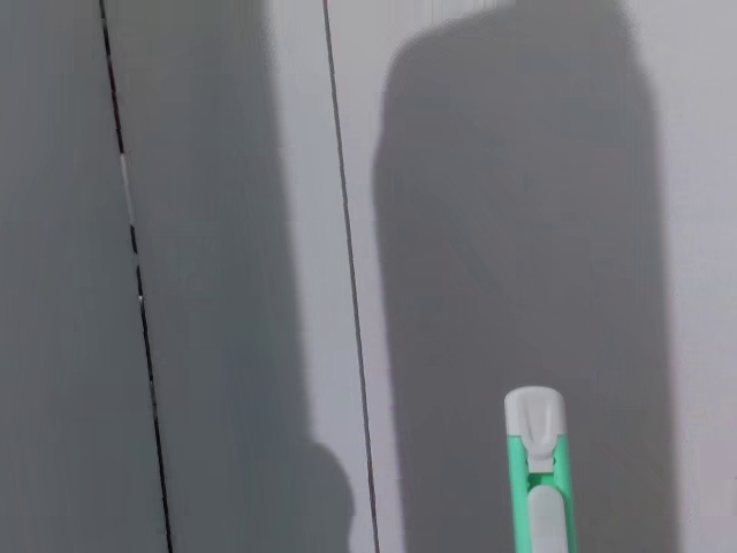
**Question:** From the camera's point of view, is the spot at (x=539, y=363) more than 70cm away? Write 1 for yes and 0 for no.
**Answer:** 0

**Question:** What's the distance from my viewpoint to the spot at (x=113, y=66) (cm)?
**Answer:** ~80.7cm

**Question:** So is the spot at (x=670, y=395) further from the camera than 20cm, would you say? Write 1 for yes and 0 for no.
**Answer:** 1

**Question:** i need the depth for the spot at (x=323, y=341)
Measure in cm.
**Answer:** ~58.1cm

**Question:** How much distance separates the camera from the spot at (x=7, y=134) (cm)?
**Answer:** ~74.9cm

